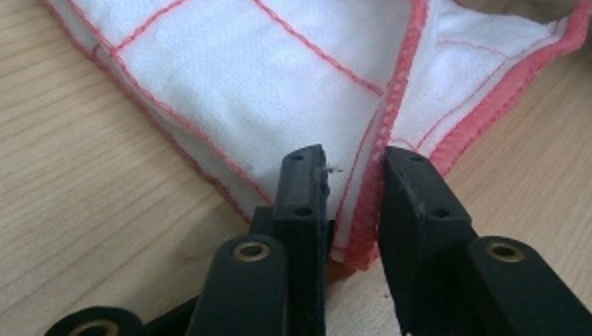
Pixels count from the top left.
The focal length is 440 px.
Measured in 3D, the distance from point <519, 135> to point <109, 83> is 149 mm.
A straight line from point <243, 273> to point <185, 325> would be 12 mm long.
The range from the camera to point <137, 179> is 119 mm.
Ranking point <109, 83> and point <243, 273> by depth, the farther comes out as point <109, 83>.
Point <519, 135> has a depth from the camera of 167 mm.
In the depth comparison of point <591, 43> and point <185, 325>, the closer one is point <185, 325>.
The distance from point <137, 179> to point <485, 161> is 118 mm.
